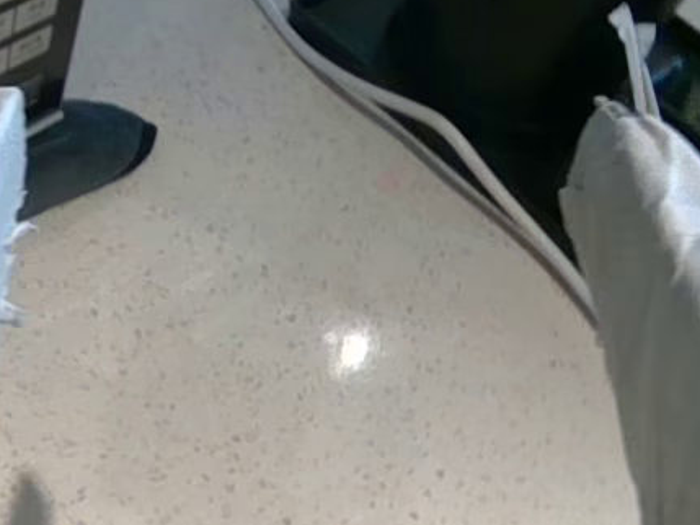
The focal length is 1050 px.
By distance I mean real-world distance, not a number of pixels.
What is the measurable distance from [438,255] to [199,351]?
0.454 feet

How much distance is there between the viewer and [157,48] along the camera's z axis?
0.532 m

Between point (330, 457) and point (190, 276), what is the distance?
99mm

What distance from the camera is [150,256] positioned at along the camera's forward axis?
466mm

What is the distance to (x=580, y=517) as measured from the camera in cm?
48.4

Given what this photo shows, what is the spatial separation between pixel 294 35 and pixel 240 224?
0.131 metres

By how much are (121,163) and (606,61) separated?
24.3cm

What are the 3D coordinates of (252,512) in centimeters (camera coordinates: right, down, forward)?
(-4.0, 9.8, 42.3)

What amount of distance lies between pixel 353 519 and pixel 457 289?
133 mm

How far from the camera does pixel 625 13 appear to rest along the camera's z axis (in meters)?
0.499

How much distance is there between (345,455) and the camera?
0.453 meters

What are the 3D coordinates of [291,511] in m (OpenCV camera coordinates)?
(-0.025, 0.098, 0.430)

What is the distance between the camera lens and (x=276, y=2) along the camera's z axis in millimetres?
583

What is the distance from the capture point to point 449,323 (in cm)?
51.0

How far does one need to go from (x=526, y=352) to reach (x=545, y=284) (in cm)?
4.4

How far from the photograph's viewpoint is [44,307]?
0.435 m

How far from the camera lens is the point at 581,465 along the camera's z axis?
0.499 metres

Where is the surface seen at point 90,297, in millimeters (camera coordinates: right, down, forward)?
(-112, 15, 445)
